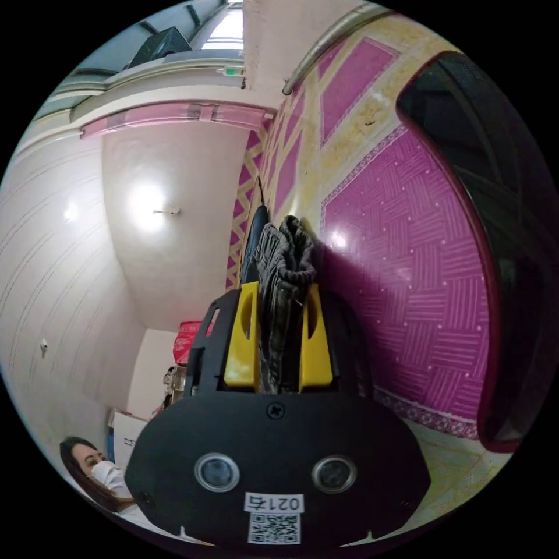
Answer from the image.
Query: How far away does the spot at pixel (312, 224) sit from the point where this was shot?
Result: Around 0.6 feet
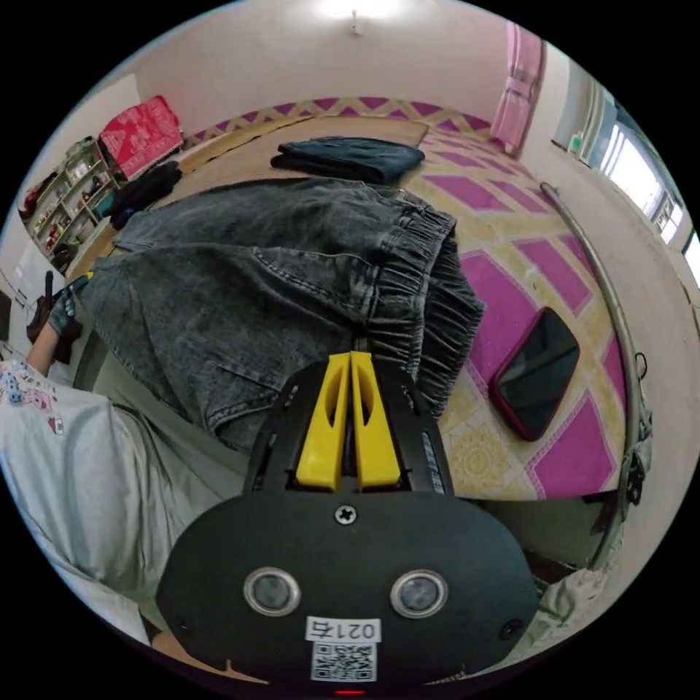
Query: How far away does the spot at pixel (416, 203) sit from the point where this was shot?
Result: Around 0.8 feet
